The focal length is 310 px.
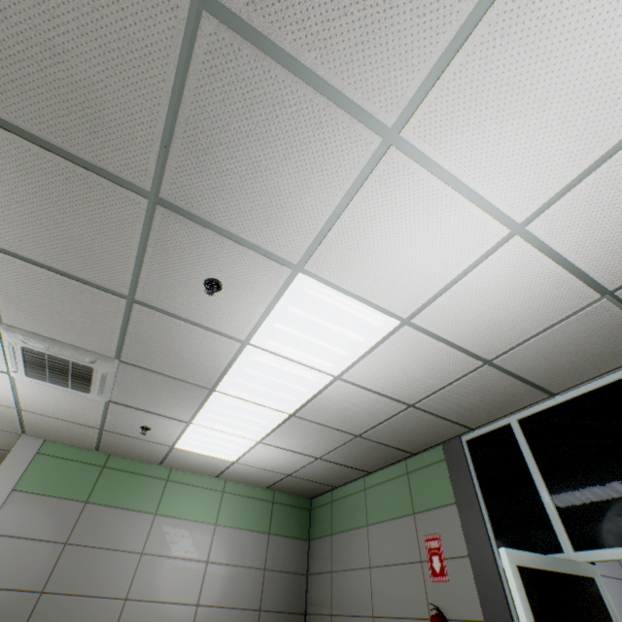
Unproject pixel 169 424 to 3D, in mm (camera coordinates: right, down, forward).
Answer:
(-1895, 1517, 4168)

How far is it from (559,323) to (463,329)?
2.39ft

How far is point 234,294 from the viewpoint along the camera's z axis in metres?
2.43

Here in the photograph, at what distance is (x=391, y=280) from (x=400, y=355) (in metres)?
0.91

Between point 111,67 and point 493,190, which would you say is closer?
point 111,67

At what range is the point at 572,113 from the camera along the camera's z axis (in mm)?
1477

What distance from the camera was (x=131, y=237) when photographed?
6.90 feet

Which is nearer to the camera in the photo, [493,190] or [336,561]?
[493,190]

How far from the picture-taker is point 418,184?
1.75 m

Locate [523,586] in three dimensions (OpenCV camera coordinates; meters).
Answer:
(1.49, 1.93, 2.18)

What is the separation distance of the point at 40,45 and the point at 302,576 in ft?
23.7

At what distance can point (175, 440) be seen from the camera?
181 inches

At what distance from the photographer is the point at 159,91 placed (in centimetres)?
150

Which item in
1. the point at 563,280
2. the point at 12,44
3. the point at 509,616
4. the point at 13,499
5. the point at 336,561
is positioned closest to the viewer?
the point at 12,44

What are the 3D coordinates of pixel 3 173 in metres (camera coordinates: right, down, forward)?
(-1.81, -0.81, 1.83)

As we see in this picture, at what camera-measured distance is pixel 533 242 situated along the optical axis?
6.51ft

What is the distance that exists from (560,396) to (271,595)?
5297 millimetres

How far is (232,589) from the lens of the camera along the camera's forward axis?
488 centimetres

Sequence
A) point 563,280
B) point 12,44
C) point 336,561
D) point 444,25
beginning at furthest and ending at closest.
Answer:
1. point 336,561
2. point 563,280
3. point 12,44
4. point 444,25

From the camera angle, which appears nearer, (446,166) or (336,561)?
(446,166)

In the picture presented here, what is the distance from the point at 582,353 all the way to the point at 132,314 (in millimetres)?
3895

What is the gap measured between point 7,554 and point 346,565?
4.58 m

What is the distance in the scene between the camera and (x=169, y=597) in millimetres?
4473
